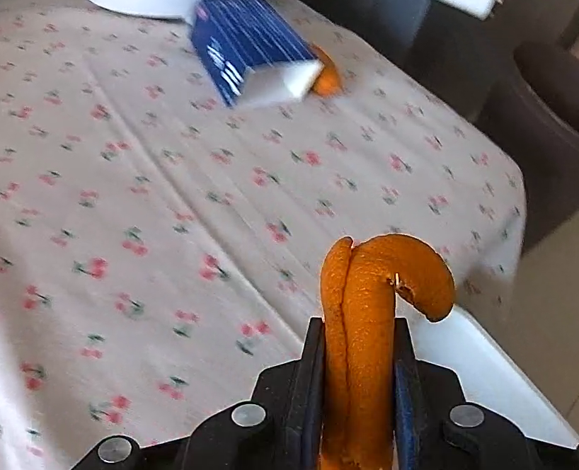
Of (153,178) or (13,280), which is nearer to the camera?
(13,280)

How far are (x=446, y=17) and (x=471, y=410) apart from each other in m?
0.546

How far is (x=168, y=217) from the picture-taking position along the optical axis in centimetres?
24.3

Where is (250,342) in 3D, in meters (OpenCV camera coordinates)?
(-0.020, 0.052, 0.207)

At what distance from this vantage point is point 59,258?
0.706 feet

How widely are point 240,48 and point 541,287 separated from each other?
63.6 centimetres

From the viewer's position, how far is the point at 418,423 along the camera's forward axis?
0.072 m

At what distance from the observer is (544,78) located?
1.924 feet

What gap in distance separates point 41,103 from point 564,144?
0.537 m

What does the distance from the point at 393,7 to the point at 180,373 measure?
0.488 meters

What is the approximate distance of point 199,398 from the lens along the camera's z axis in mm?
187

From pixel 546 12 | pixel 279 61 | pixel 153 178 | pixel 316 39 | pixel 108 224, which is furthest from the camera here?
pixel 546 12

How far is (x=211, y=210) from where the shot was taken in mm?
251

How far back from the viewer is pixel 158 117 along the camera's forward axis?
0.951ft

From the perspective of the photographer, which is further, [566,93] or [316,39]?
[566,93]

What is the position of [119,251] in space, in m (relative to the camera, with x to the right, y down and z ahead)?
(-0.093, 0.009, 0.224)

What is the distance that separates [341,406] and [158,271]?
15.2 cm

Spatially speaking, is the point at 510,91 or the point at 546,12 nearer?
the point at 510,91

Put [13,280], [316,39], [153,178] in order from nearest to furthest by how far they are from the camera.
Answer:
[13,280], [153,178], [316,39]

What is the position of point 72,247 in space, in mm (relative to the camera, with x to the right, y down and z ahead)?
(-121, 7, 220)

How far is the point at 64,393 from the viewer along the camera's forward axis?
0.174 meters

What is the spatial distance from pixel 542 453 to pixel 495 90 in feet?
1.904

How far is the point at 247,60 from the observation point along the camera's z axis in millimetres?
282
